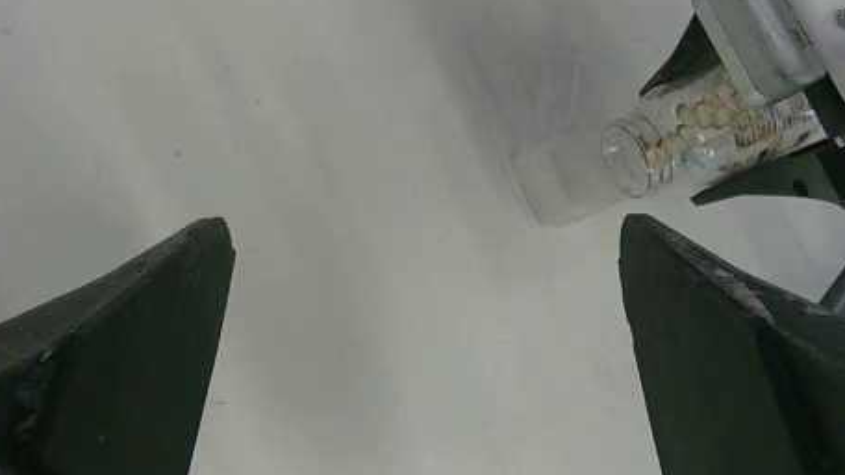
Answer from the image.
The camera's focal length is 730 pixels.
What's the spacing between the jaw tips and the bottle located at <692, 134>? Approximately 19.5 cm
